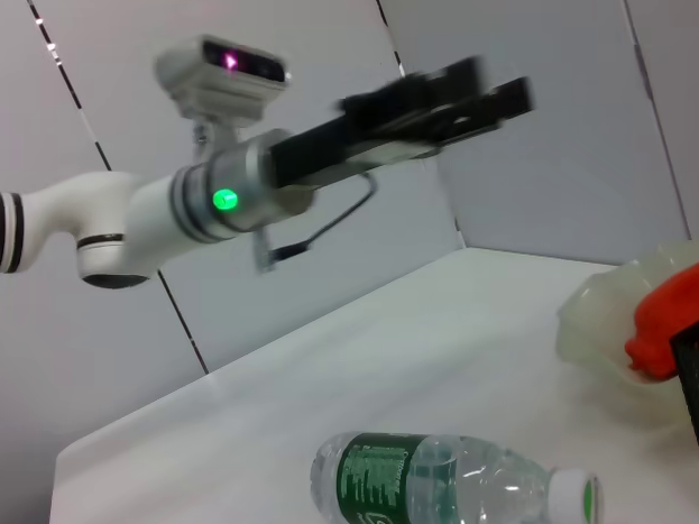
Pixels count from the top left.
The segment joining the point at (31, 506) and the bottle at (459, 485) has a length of 65.7 cm.
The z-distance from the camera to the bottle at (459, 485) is 37.3 cm.
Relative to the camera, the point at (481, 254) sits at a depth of 93.2 cm.
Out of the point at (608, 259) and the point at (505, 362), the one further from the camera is the point at (608, 259).
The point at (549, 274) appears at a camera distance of 76.2 cm.
